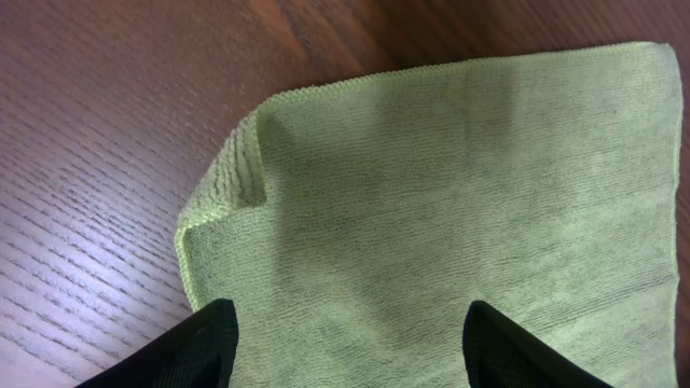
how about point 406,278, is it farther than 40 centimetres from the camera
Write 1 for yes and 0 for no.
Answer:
0
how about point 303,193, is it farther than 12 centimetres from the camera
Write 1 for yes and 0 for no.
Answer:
1
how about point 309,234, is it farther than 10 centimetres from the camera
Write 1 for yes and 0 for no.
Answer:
1
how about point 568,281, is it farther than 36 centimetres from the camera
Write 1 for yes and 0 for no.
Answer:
0
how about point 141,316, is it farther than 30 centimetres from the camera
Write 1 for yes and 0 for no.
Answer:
0
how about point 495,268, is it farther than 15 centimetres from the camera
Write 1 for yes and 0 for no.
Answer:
1
